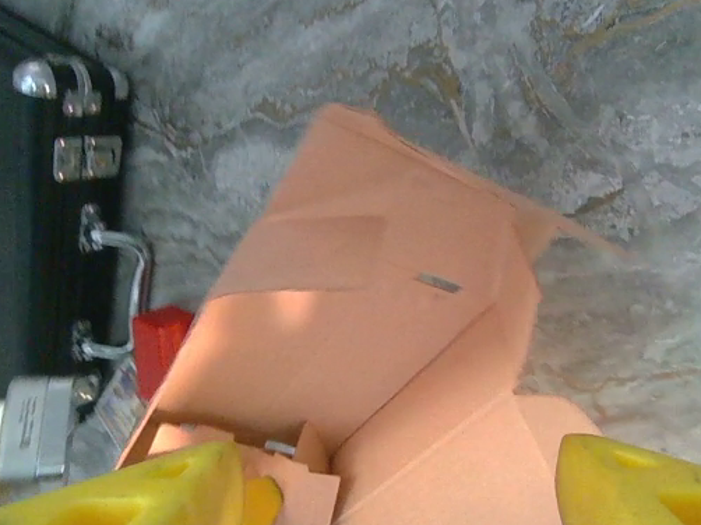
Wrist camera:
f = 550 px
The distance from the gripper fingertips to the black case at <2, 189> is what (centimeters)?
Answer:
Around 35.1 cm
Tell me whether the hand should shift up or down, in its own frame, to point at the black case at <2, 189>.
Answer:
Down
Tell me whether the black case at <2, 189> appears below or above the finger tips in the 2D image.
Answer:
Above
